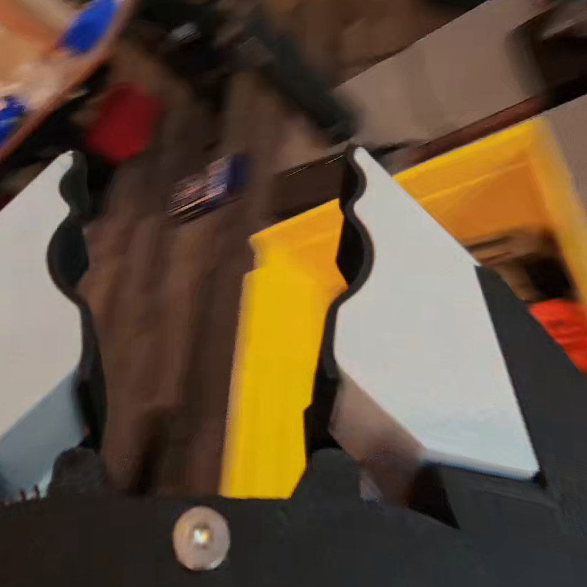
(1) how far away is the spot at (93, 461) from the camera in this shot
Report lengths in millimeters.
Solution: 62mm
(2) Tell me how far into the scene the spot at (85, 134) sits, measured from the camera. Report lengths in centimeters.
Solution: 271.6cm
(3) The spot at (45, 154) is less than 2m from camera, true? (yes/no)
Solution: no
